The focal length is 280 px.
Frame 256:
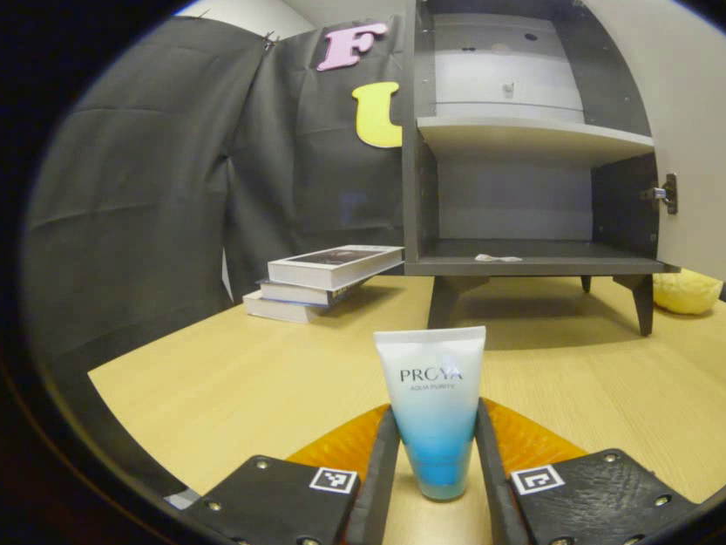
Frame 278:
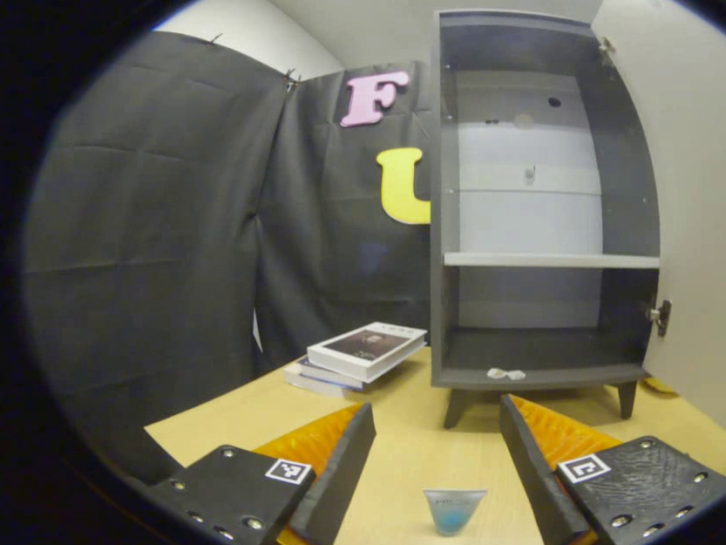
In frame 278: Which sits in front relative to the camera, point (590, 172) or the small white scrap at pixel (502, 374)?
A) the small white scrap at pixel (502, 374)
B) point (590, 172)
A)
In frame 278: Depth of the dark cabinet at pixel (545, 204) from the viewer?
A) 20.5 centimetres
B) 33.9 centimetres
A)
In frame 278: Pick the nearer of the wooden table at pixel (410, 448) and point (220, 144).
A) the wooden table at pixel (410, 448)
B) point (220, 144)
A)
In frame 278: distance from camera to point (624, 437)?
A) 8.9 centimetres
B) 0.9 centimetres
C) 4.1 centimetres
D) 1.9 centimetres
A)
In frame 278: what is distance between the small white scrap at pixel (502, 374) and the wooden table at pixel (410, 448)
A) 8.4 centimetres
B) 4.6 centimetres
A)
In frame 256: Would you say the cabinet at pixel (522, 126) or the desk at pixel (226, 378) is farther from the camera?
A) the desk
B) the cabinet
A)
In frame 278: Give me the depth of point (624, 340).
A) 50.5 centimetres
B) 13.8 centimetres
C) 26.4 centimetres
B)
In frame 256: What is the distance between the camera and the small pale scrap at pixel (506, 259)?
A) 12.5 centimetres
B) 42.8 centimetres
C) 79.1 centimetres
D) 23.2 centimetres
A)
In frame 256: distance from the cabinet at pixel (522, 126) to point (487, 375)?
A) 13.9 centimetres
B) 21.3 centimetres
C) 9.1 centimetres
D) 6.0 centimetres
A)
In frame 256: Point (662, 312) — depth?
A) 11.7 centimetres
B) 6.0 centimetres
A)
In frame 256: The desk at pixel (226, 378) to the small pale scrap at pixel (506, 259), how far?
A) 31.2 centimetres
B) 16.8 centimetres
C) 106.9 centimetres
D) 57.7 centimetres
B)
